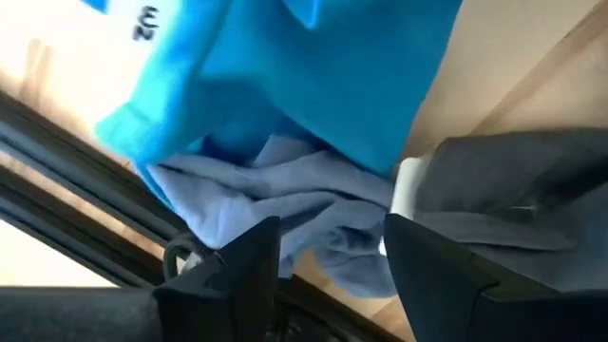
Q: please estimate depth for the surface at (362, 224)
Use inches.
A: 6.3
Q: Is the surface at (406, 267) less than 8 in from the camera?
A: Yes.
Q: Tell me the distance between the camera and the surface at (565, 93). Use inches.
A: 5.4
